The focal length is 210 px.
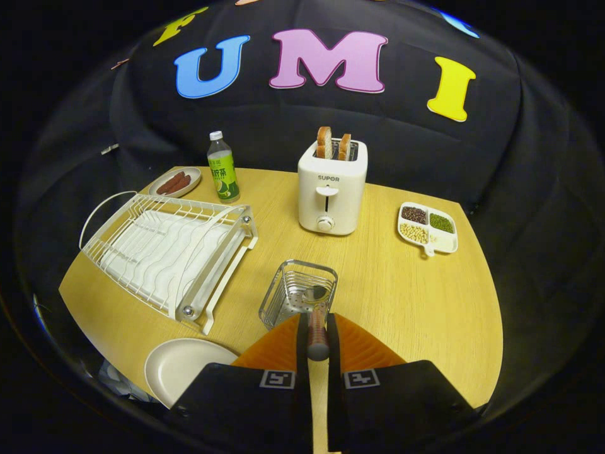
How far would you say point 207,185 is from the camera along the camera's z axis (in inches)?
22.83

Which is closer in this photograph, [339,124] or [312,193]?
[312,193]

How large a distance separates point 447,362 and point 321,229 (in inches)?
13.61

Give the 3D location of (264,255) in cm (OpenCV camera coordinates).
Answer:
(-6.9, 5.7, 36.4)

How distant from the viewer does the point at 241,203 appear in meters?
0.497

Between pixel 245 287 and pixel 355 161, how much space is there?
0.303 meters

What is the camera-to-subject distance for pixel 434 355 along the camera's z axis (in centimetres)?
19.1

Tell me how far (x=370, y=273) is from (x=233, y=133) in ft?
2.148

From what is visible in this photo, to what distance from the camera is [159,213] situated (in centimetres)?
46.1

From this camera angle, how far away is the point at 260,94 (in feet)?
1.664

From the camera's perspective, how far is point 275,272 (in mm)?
333

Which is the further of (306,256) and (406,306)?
(306,256)

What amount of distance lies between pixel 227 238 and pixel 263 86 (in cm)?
55.0

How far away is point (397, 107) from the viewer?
1.547 feet

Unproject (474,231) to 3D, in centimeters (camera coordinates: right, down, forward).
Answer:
(74.0, 1.1, 66.8)

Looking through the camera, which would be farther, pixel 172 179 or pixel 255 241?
pixel 172 179

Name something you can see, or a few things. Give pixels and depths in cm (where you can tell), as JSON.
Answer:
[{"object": "wire basket", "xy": [288, 296]}, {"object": "green bottle", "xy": [223, 169], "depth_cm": 43.0}, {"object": "cream plate", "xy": [182, 369]}, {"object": "spoon", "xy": [317, 340], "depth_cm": 9.9}, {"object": "white toaster", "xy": [330, 193], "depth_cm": 31.9}, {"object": "white dish rack", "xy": [169, 252], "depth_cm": 36.3}]

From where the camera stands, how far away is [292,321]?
12.4cm
